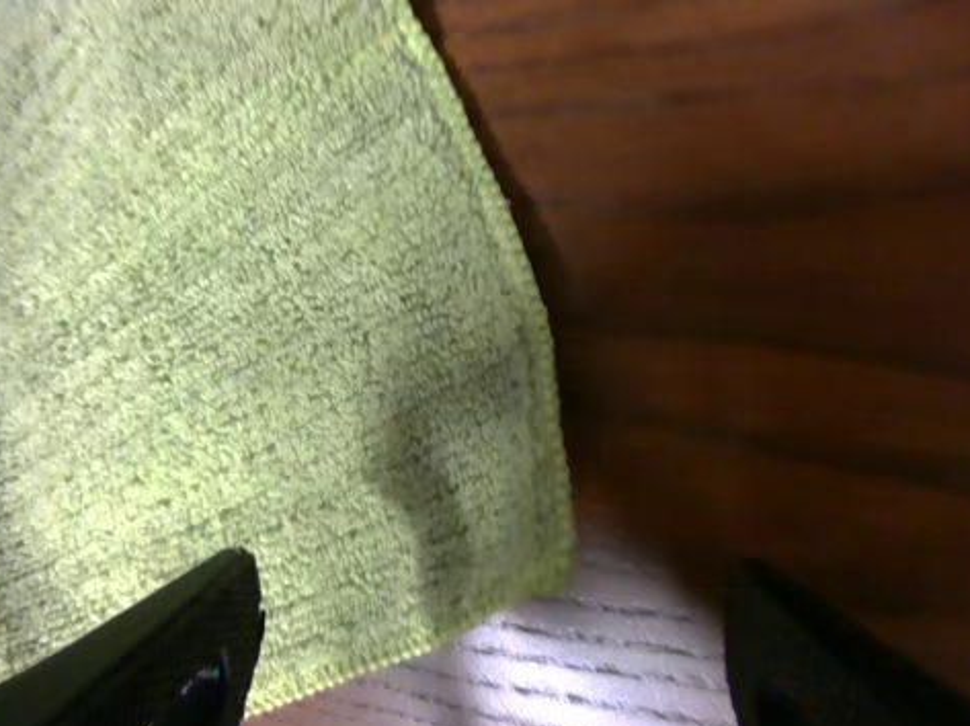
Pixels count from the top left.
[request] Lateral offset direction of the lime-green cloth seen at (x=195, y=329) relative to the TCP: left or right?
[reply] Left
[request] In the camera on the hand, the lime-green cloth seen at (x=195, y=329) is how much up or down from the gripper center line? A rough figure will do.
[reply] 0.02 m up
